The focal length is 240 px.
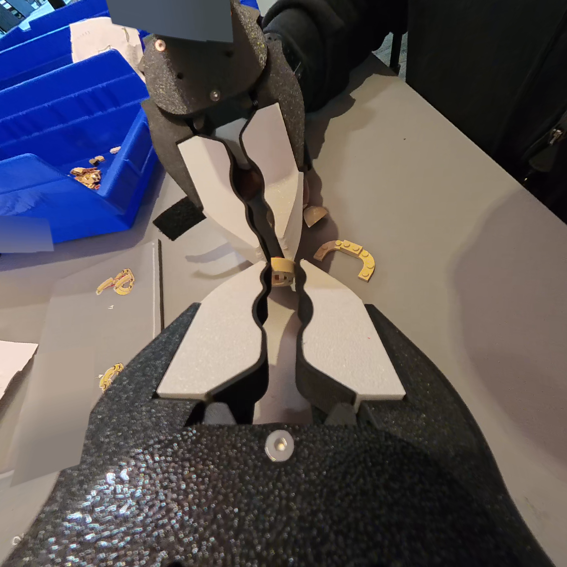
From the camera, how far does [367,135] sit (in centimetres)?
26.0

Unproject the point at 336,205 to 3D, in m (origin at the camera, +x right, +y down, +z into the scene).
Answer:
(0.049, -0.073, 0.223)

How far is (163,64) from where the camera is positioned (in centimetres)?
13.5

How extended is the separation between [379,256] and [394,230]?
0.094 ft

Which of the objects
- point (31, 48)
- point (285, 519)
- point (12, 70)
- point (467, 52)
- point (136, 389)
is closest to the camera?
point (285, 519)

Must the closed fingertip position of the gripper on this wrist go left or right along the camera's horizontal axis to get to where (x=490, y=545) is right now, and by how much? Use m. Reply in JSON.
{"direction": "right", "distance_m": 0.034}

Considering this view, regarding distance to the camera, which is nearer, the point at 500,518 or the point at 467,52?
the point at 500,518

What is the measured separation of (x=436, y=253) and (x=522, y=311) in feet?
0.198

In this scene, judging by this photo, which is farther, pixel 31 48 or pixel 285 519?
pixel 31 48

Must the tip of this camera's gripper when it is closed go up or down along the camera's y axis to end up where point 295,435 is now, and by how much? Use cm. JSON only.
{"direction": "down", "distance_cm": 4.3}

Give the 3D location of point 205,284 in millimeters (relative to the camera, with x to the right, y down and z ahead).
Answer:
(-71, 1, 216)

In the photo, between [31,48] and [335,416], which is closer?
[335,416]

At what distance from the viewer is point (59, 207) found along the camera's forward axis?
0.780 ft

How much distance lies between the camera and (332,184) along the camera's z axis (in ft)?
0.779

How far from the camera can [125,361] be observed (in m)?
0.194

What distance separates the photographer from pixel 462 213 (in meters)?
0.188

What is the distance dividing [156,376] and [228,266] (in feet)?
0.523

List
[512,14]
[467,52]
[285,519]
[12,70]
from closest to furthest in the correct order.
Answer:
[285,519] < [512,14] < [467,52] < [12,70]

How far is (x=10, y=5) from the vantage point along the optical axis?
3131 mm

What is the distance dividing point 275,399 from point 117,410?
0.114m

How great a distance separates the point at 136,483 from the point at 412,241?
206mm

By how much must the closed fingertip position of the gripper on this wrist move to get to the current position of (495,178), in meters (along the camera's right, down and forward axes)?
(0.176, -0.076, 0.054)

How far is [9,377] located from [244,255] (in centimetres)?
24.6

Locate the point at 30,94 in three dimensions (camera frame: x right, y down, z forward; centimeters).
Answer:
(-34.2, -25.6, 32.2)

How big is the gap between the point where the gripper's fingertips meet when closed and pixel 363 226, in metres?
0.101

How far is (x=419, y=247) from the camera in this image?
18.4 cm

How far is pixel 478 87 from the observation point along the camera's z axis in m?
0.197
